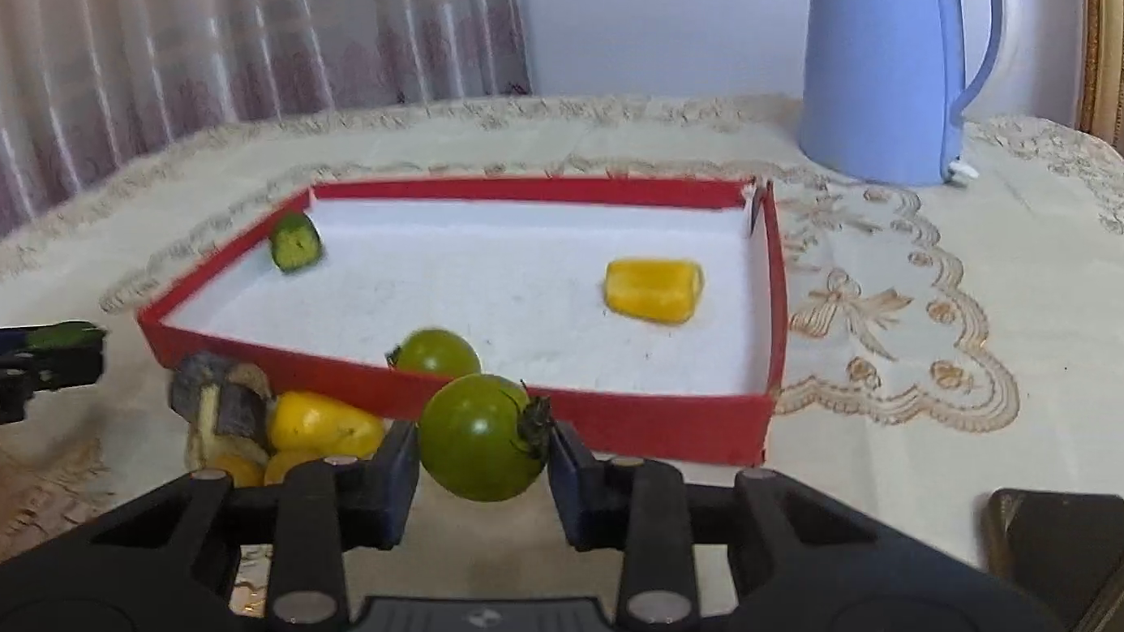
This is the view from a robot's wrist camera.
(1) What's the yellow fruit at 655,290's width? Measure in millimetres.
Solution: around 30 millimetres
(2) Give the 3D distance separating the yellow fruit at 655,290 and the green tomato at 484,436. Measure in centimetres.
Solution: around 17.1 centimetres
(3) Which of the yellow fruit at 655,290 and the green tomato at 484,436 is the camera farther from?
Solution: the yellow fruit
